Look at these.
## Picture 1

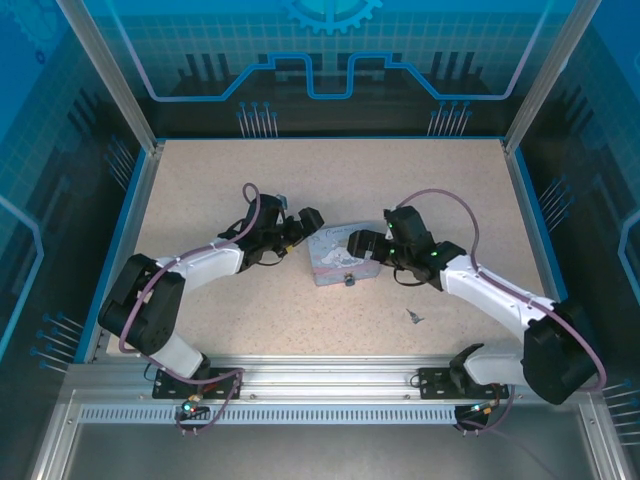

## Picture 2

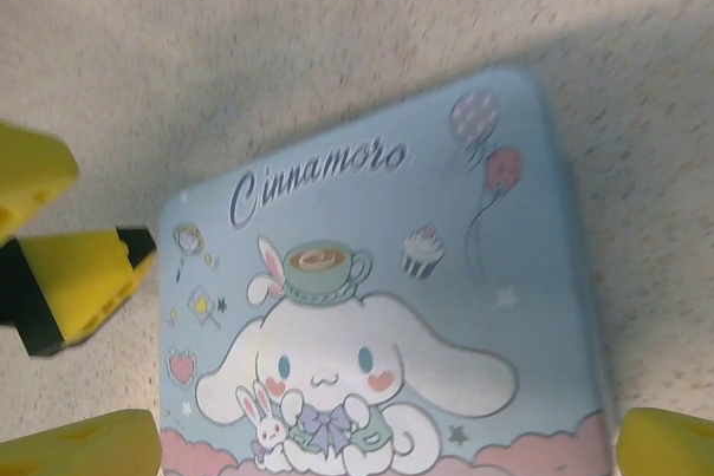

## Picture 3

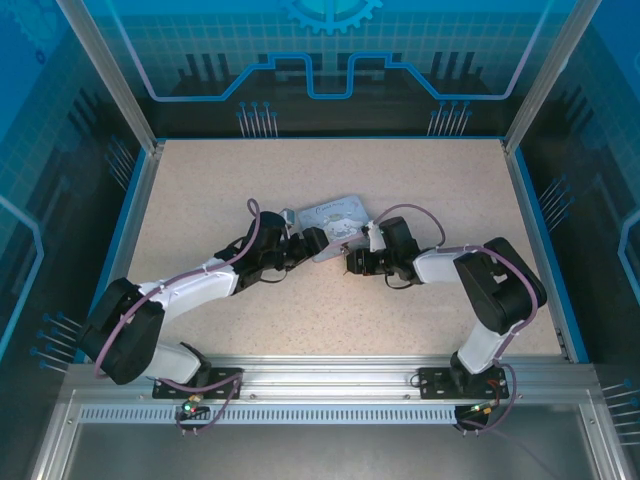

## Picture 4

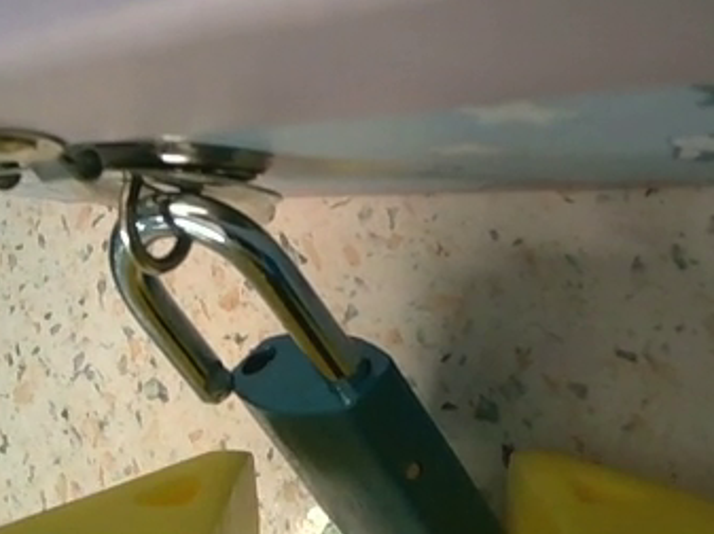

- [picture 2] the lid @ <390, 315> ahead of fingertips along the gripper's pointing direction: 0.056 meters.
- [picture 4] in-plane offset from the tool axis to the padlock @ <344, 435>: Left: 0.004 meters and up: 0.015 meters.
